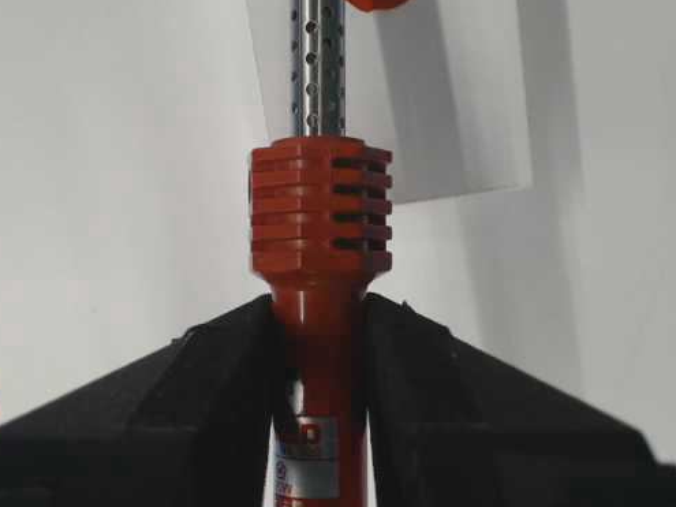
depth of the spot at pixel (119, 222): 21.9 cm
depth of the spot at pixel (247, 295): 22.0 cm
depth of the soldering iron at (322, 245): 14.4 cm
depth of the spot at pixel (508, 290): 21.6 cm
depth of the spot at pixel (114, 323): 22.3 cm
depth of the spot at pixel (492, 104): 19.1 cm
